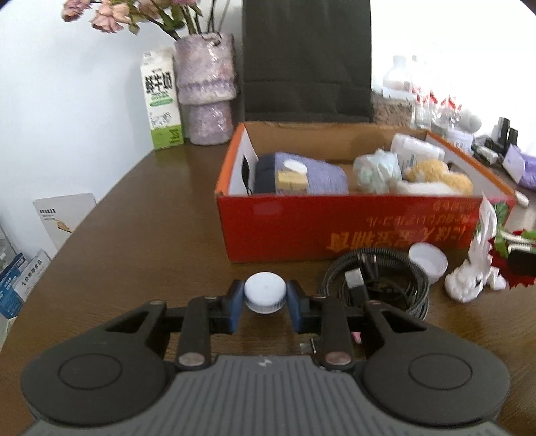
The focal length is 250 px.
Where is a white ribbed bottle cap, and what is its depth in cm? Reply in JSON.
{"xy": [265, 292], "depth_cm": 13.7}
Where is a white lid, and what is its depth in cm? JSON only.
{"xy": [429, 262], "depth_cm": 19.1}
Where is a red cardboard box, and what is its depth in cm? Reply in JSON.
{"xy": [335, 228], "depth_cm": 19.5}
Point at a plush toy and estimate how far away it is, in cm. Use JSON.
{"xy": [434, 177], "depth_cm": 24.9}
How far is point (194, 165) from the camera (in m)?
0.424
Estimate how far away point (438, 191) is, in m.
0.220
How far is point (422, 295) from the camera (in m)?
0.151
